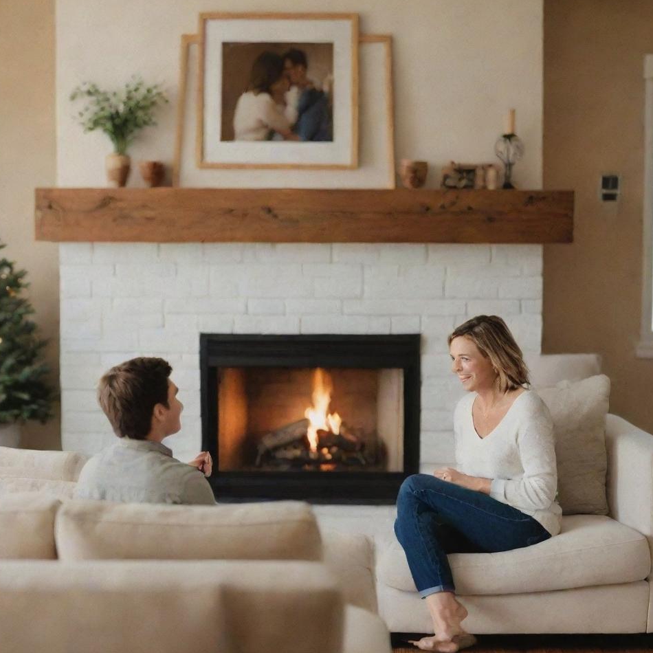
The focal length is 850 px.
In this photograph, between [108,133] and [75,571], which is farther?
[108,133]

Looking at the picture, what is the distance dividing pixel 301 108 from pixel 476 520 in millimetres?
2194

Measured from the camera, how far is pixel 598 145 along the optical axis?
4.31 metres

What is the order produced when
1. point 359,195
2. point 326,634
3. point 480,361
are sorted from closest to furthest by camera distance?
1. point 326,634
2. point 480,361
3. point 359,195

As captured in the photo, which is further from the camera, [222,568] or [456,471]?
[456,471]

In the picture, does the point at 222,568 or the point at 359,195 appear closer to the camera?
the point at 222,568

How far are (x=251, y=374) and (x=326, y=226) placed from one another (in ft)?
2.78

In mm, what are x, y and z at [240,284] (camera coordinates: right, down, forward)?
(-401, -198, 3959)

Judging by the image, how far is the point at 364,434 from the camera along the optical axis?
4.18 meters

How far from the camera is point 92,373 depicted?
13.1 feet

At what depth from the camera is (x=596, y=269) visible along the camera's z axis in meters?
4.36

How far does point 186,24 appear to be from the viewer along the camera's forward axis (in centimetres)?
392

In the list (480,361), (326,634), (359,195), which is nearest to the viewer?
(326,634)

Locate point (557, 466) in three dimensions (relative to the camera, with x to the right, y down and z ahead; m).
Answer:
(0.78, 0.47, 2.85)

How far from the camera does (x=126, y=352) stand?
3.99 metres

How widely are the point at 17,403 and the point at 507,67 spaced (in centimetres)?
279

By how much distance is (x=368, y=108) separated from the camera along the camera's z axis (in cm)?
394

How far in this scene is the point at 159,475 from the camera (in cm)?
182

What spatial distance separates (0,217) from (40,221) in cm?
61

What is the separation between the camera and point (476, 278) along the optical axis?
395cm

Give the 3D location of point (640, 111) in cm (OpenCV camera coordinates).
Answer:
(160, -110, 431)

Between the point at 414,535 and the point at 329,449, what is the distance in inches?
63.9

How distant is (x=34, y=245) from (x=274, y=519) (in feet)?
11.1
